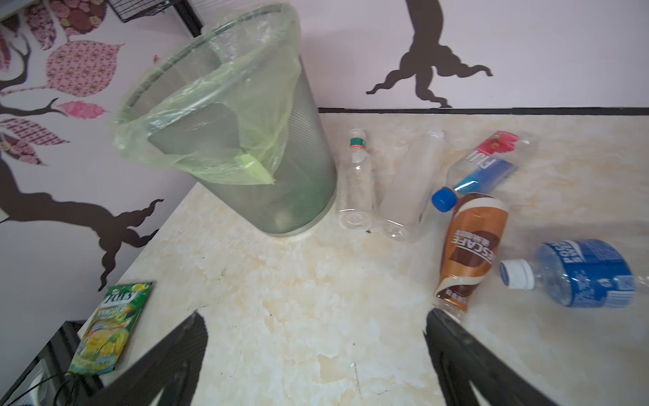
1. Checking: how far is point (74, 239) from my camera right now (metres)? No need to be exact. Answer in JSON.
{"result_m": 0.53}
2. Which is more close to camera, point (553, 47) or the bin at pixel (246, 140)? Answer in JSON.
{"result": "bin at pixel (246, 140)"}
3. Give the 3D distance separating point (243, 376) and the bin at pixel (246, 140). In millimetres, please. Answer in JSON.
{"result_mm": 318}
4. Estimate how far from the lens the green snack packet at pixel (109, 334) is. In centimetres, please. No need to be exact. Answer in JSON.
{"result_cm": 43}
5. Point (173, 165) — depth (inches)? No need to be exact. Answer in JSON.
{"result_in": 10}
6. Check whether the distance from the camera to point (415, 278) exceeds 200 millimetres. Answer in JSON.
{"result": true}
